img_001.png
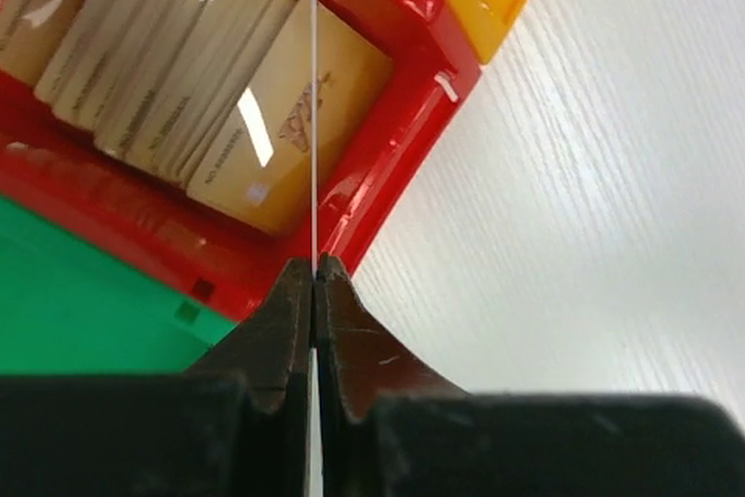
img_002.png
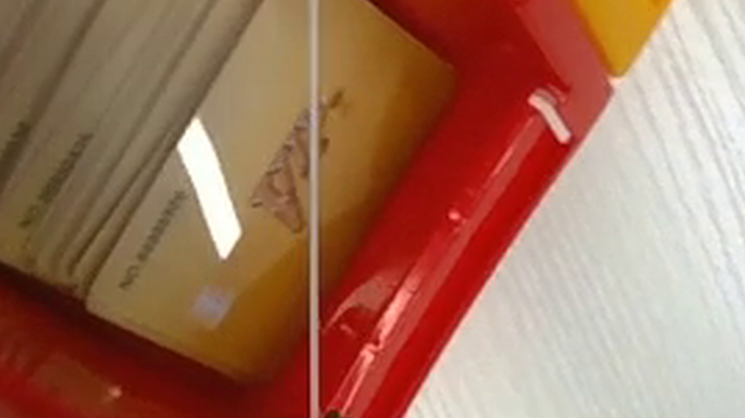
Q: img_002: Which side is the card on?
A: left
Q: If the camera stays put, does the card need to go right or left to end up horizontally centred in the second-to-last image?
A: right
